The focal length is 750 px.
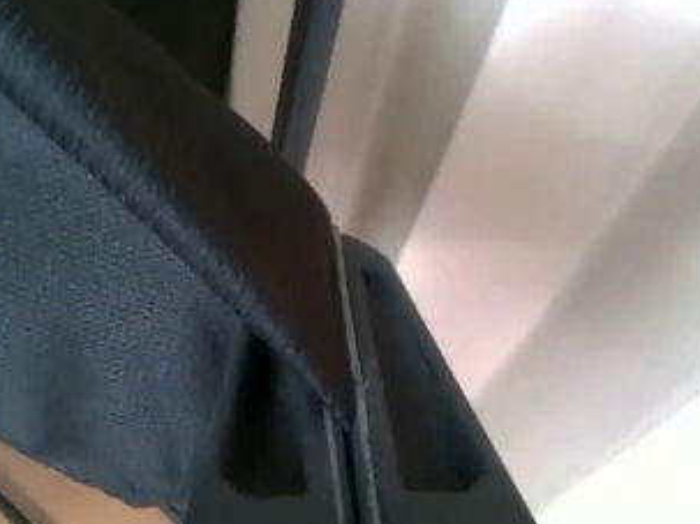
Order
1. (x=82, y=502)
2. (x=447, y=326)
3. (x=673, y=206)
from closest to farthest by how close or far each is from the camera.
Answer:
(x=673, y=206) → (x=447, y=326) → (x=82, y=502)

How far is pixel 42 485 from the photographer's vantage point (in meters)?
1.065

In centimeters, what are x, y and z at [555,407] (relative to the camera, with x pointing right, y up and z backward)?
(17.9, -12.9, -67.8)

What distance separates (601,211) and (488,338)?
194 millimetres

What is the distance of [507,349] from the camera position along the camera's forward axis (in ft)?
2.311

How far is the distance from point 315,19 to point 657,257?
33.8 cm

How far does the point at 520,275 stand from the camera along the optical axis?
640 millimetres

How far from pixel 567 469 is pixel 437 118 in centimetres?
35.6

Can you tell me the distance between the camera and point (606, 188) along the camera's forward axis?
54.6 cm

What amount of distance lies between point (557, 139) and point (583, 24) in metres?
0.092

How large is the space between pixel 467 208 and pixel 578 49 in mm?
151

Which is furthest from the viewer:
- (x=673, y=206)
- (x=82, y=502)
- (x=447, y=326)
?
(x=82, y=502)

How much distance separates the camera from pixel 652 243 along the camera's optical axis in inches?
21.18

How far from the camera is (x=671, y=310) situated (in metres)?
0.545

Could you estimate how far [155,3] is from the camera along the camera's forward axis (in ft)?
1.722

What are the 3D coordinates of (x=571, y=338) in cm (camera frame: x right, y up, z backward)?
(18.0, -6.3, -63.5)

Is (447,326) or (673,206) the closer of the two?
(673,206)

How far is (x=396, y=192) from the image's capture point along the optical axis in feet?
1.994

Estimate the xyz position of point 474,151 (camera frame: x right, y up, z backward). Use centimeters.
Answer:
(8.5, 7.6, -53.4)

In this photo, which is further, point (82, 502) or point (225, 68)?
point (82, 502)

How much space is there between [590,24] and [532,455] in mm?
431

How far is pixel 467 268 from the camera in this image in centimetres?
64.8
